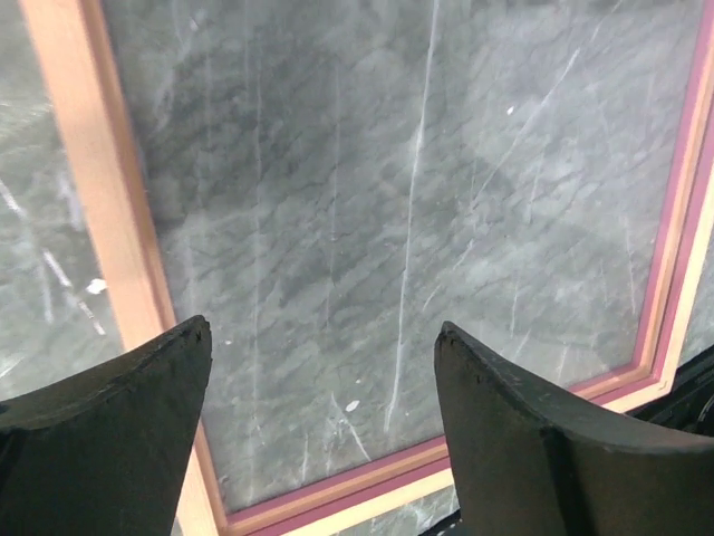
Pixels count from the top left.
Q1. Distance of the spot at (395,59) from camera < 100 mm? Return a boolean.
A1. False

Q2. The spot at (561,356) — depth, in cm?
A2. It's about 32.0 cm away.

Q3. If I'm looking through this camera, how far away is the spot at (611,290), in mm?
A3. It's 316 mm away.

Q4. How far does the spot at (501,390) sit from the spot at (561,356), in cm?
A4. It comes to 25.5 cm.

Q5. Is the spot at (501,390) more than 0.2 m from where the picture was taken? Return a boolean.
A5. False

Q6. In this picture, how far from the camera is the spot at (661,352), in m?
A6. 0.339 m.

